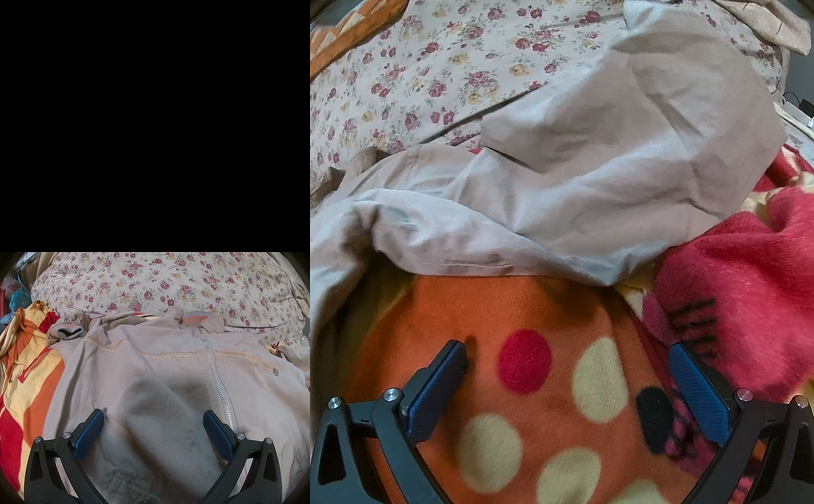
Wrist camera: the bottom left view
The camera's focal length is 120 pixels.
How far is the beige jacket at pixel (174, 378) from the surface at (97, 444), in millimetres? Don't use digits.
one hundred five millimetres
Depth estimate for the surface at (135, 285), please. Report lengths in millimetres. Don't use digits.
two hundred seventy-six millimetres
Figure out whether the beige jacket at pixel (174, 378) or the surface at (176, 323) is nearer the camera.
the beige jacket at pixel (174, 378)
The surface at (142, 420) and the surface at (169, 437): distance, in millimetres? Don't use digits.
twenty-five millimetres
